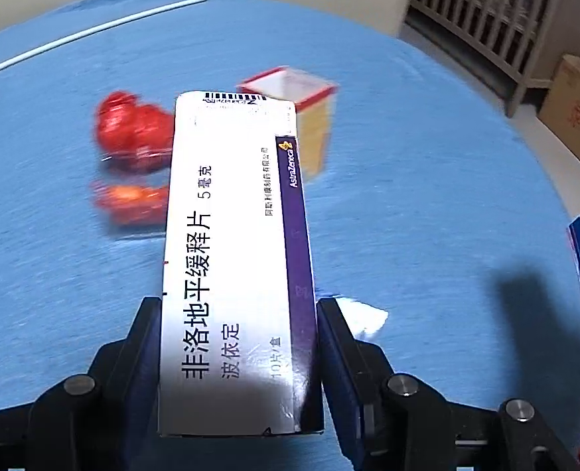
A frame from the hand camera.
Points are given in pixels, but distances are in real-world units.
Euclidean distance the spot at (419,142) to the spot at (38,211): 349 mm.
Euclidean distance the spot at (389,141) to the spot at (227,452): 303 mm.
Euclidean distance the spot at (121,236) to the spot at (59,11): 541 mm.
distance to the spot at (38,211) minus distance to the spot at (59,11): -267 mm.
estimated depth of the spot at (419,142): 383 mm.
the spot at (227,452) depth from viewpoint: 189 mm.
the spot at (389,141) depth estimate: 377 mm.
